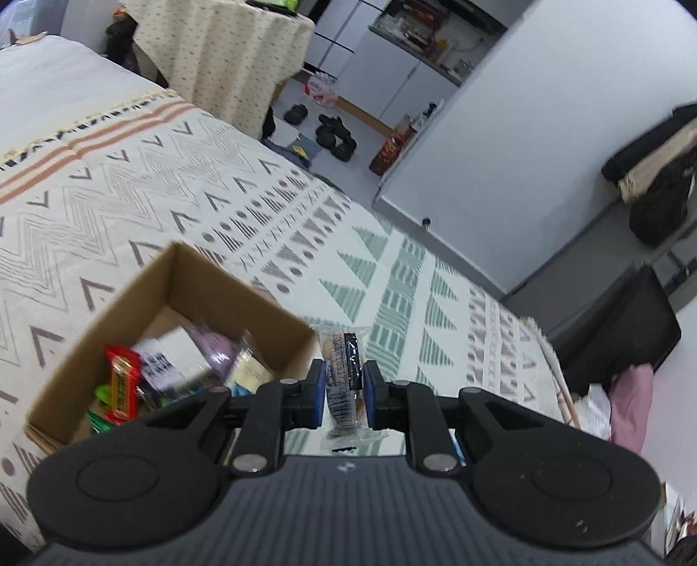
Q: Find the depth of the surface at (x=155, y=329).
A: 10.7 in
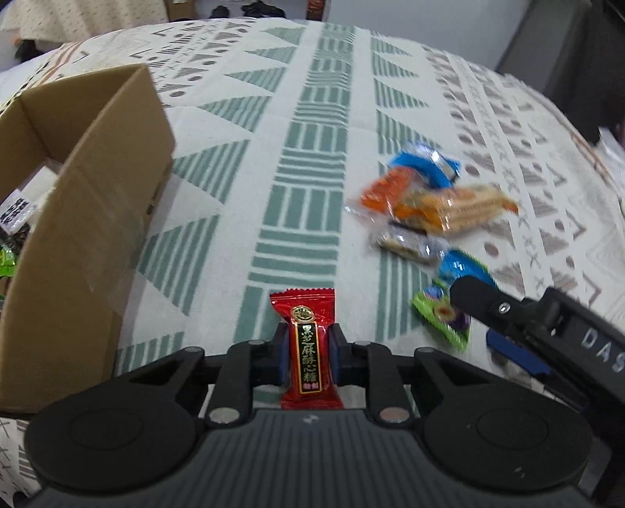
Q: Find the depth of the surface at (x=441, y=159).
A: 8.4 in
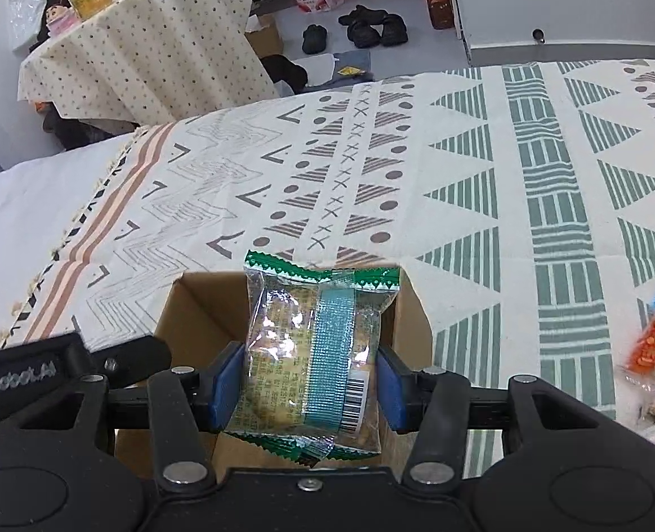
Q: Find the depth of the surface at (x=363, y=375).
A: 4.8 in
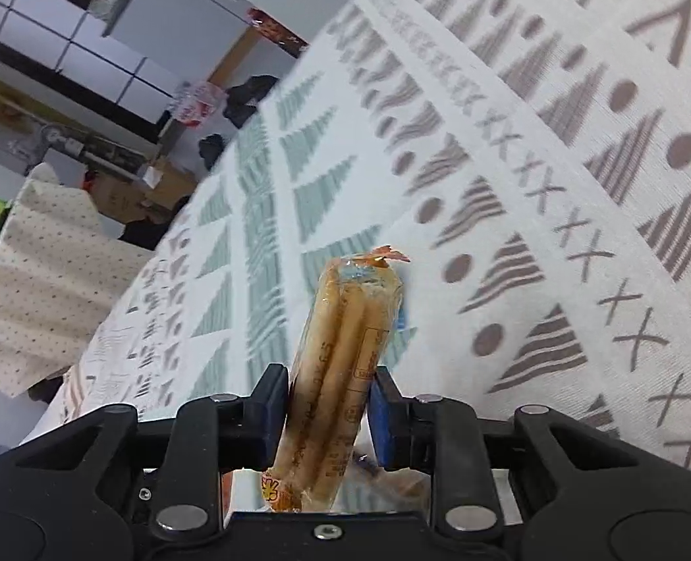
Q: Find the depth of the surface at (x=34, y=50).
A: 96.8 in
